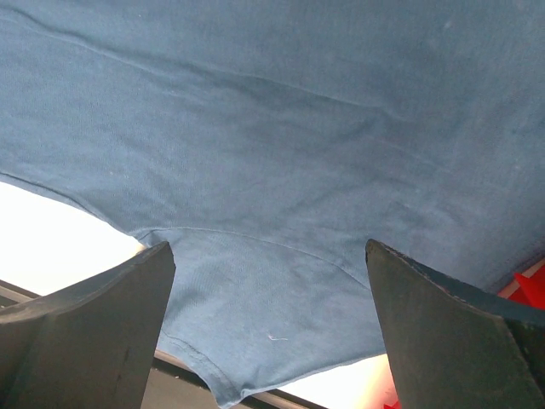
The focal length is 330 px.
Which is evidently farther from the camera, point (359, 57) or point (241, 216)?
point (241, 216)

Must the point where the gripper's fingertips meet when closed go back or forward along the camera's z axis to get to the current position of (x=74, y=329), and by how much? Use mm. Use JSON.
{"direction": "back", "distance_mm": 75}

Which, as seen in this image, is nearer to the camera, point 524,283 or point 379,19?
point 379,19

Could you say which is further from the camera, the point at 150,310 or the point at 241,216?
the point at 241,216

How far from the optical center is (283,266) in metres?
0.224

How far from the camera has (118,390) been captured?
96mm

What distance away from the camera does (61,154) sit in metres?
0.228

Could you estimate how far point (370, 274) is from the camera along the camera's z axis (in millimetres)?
143

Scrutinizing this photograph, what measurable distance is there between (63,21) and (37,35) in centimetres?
2.2

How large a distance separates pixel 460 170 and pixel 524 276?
74 mm

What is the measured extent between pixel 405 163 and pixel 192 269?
164mm

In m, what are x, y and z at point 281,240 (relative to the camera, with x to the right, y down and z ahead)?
(0.005, 0.020, 0.215)

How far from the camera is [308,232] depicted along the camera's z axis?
208 mm

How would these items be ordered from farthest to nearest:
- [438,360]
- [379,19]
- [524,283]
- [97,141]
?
[97,141] > [524,283] > [379,19] > [438,360]

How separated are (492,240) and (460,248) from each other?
0.016 meters

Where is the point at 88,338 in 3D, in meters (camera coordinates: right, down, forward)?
(-0.045, 0.032, 0.080)

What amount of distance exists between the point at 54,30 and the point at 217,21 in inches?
3.94

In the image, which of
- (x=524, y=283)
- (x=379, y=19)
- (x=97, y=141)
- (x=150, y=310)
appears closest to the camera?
(x=150, y=310)

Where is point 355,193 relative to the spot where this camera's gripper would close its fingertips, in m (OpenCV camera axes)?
(0.048, -0.026, 0.039)

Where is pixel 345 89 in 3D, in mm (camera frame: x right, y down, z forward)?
(36, -59, 165)

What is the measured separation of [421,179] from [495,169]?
3.5cm

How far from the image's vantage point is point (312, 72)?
0.165 m

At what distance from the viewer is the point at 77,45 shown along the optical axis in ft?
0.621

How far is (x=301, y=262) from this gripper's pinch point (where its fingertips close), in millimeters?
74

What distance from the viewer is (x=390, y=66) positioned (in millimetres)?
156

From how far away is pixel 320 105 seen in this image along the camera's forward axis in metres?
0.172

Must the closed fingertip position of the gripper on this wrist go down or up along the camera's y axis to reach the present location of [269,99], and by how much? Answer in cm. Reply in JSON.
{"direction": "up", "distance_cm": 7.6}
